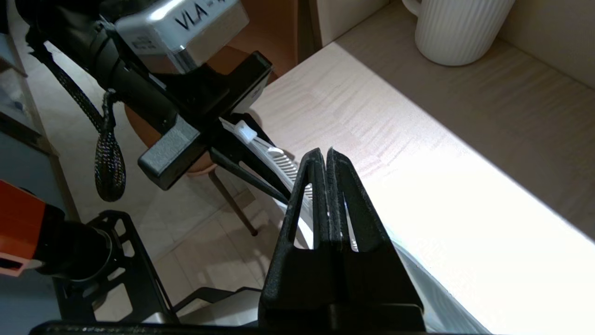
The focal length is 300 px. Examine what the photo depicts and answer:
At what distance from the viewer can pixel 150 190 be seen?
1.34 metres

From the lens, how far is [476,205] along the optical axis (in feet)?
0.96

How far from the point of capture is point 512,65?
1.169 ft

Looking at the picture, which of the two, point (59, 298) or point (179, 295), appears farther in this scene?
point (179, 295)

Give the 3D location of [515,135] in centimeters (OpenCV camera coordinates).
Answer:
(23.1, -3.3, 31.7)

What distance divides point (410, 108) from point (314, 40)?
0.18 metres

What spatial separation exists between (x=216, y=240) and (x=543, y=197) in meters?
1.08

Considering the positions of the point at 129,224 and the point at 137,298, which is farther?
the point at 129,224

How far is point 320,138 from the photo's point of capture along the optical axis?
1.169 feet

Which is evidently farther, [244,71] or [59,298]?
[59,298]

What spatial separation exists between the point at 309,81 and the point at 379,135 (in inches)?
4.82

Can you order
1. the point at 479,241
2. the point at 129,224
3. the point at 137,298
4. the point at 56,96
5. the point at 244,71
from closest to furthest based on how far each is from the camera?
the point at 244,71 < the point at 479,241 < the point at 137,298 < the point at 129,224 < the point at 56,96

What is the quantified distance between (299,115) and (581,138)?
0.988 feet

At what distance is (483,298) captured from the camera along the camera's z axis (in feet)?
0.84

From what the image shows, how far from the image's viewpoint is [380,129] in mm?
348

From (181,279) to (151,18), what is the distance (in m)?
1.16

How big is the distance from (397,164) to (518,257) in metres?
0.14

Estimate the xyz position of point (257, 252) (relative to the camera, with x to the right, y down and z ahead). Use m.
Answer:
(-0.155, 0.323, 1.122)

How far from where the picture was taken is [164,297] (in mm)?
522

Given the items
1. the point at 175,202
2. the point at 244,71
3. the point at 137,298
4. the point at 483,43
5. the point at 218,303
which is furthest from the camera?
the point at 175,202

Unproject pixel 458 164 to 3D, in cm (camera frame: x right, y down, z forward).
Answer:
(16.8, -0.2, 31.3)

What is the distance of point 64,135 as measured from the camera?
1623 mm

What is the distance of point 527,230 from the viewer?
27.4 centimetres
